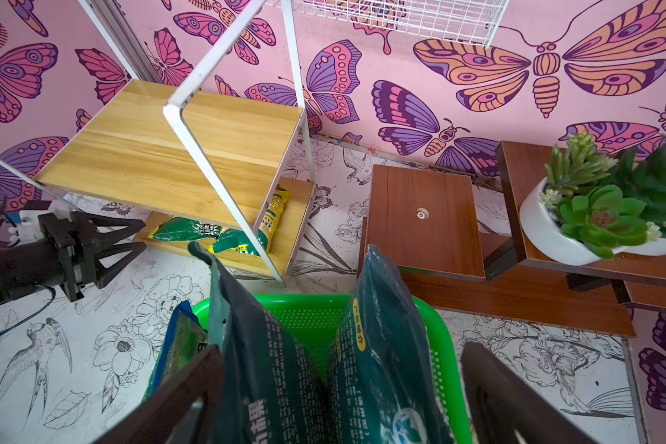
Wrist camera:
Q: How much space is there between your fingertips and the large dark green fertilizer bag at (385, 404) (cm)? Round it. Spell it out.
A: Seven centimetres.
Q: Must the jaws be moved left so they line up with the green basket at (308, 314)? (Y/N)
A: Y.
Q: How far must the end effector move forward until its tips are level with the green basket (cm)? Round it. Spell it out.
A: Twenty-one centimetres.
